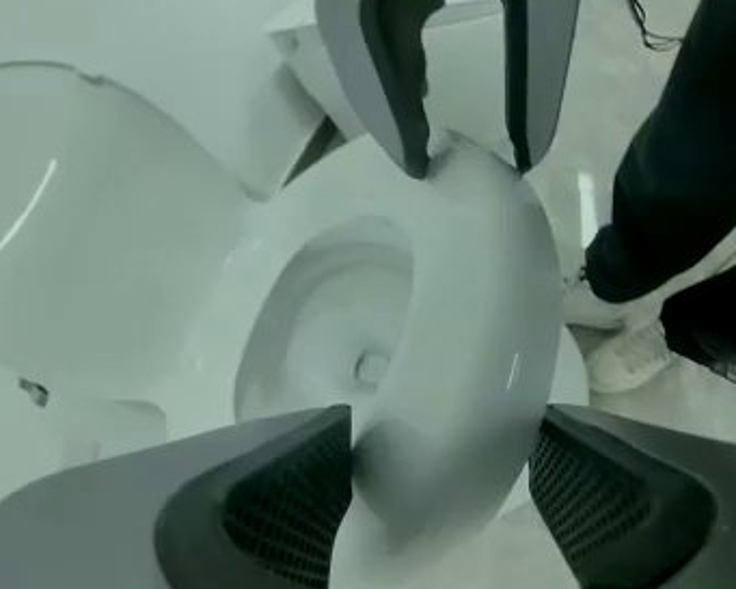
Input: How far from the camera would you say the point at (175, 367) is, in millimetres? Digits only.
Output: 460
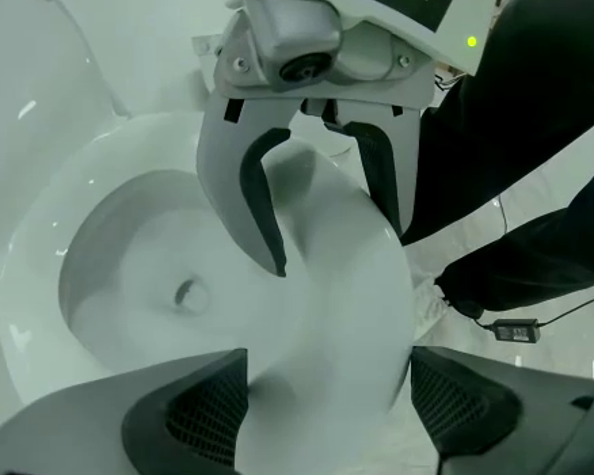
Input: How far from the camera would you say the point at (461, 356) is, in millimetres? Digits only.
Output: 54
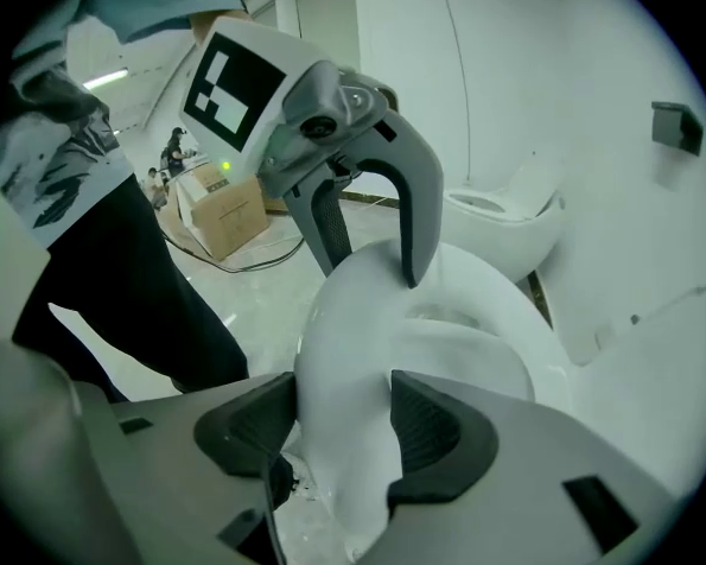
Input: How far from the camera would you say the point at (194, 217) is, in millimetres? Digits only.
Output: 830
